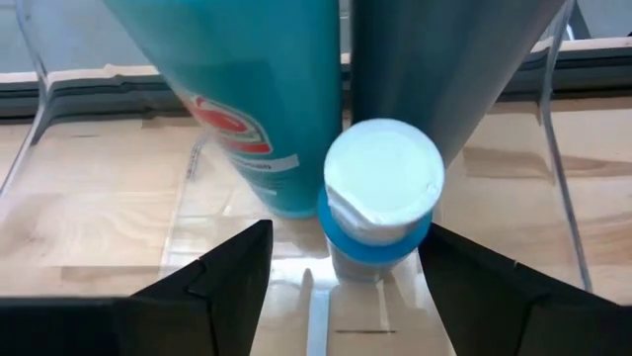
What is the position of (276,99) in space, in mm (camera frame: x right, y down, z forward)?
(-9, -18, 73)

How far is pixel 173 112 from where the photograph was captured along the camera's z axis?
0.21m

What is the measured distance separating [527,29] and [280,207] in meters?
0.11

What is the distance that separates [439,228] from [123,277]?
0.551 ft

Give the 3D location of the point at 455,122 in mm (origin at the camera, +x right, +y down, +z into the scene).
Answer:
(42, -17, 96)

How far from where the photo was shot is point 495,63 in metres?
0.07

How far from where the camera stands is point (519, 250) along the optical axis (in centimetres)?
16.1

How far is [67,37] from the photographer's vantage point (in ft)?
0.82

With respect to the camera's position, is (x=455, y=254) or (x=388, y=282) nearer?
(x=455, y=254)

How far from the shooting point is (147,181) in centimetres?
19.5

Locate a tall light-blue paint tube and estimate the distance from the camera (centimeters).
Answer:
[259, 99], 7.1 centimeters

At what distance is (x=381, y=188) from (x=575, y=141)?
0.17m

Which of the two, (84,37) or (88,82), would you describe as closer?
(88,82)

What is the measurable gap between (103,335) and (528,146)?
0.21 m

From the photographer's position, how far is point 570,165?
17.4cm

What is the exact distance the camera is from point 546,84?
18.5 centimetres

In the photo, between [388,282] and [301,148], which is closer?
[301,148]

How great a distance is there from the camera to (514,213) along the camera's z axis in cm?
16.8

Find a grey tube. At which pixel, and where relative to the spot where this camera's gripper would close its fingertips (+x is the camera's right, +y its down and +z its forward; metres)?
(439, 69), offset (0.019, -0.044, -0.034)
